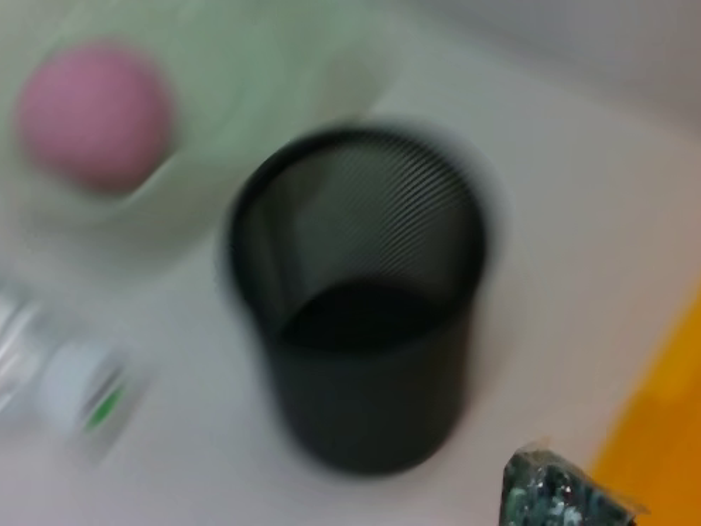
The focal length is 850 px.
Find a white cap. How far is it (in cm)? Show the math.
Position in the image: (82, 383)
Opposite edges: (65, 434), (96, 343)
Size in the image = √((96 − 65)² + (434 − 343)²) = 96 px
Real size ≈ 3.4 cm
Distance = focal length × real size ÷ size in the image = 850 × 3.4 ÷ 96 = 30.1 cm
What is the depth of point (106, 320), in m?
0.37
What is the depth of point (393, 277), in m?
0.35
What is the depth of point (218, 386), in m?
0.35
